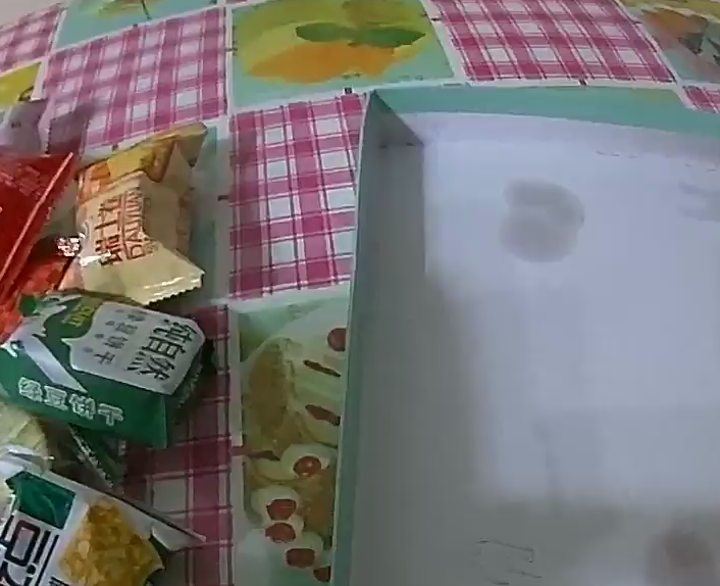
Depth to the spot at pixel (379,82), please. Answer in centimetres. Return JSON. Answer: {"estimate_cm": 31.6}
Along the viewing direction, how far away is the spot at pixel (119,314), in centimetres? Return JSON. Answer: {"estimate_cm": 20.6}
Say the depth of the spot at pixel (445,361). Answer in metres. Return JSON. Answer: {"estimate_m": 0.212}
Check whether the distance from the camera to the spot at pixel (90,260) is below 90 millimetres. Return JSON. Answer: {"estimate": false}
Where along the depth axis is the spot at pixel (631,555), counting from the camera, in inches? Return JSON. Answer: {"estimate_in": 6.6}
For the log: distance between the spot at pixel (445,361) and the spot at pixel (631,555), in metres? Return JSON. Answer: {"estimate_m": 0.088}
